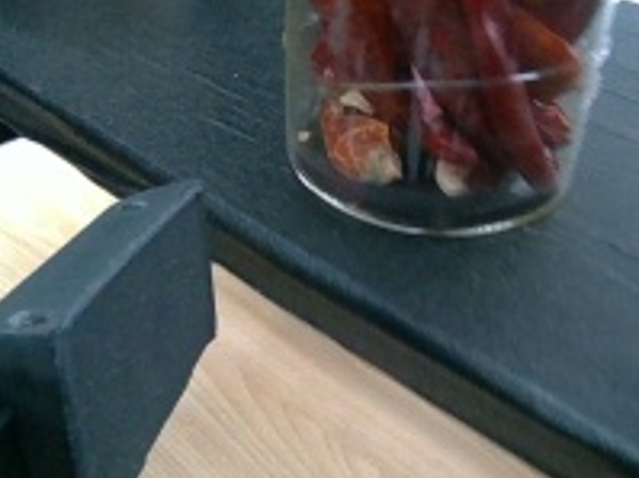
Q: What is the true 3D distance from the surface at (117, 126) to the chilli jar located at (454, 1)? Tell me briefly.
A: The distance is about 3.5 inches.
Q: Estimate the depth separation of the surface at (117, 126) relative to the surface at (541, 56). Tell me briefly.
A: By about 1.9 inches.
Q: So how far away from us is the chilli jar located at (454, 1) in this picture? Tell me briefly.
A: Roughly 4.2 inches from the viewpoint.
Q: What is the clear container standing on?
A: A dark, flat surface
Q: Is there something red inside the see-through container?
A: Yes, there are red, wrinkled pieces inside it.
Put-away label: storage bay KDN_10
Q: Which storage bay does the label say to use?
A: Storage bay KDN_10
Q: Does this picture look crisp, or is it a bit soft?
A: It looks a bit soft and blurry, with little fine detail.
